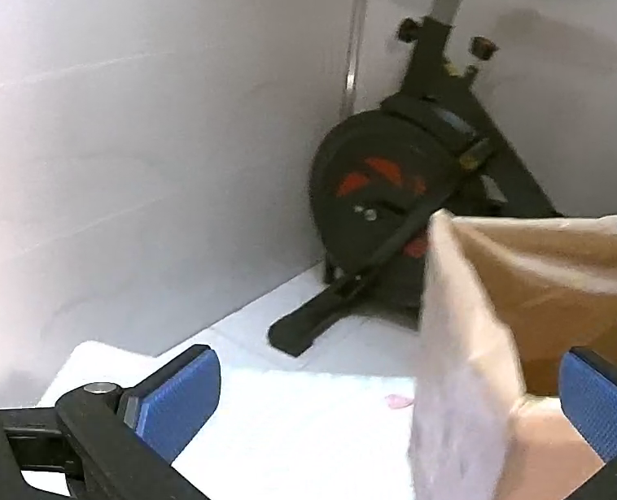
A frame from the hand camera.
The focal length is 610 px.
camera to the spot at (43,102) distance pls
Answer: approximately 0.94 m
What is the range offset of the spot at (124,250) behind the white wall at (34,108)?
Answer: approximately 0.23 m
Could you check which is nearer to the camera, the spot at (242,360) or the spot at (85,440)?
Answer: the spot at (85,440)
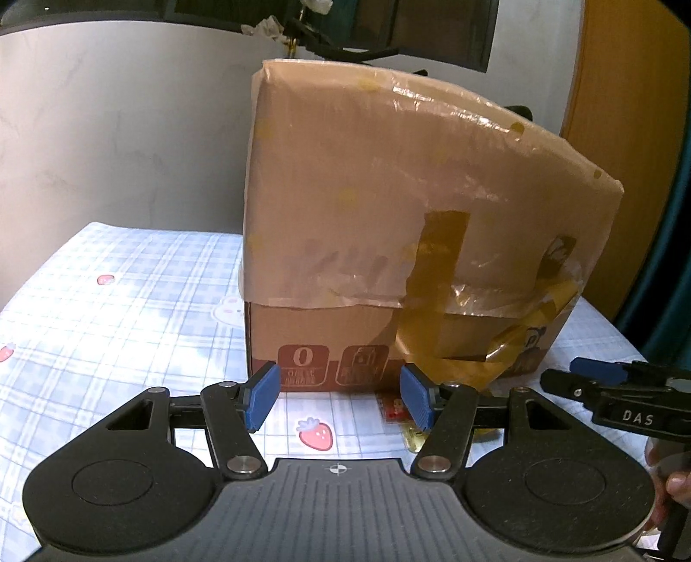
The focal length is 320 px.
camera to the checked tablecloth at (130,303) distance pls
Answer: approximately 0.30 m
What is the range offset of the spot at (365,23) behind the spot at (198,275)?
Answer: approximately 0.96 m
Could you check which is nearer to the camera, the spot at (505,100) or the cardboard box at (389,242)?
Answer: the cardboard box at (389,242)
